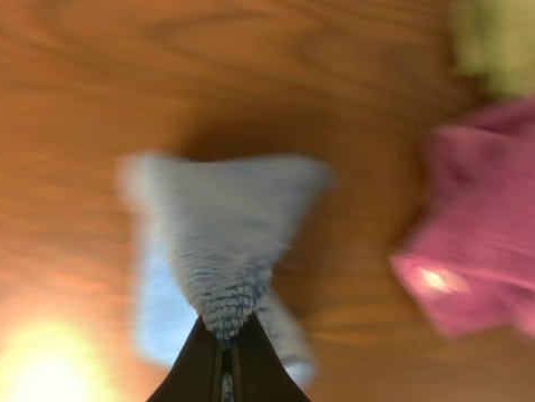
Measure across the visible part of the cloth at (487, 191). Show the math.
Actual span ~ 18.5 cm
Edges: (487, 109), (487, 328)
Span in the image = 328 - 109 = 219 px
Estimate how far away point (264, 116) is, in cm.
33.2
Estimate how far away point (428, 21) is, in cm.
34.2
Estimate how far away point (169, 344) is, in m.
0.32
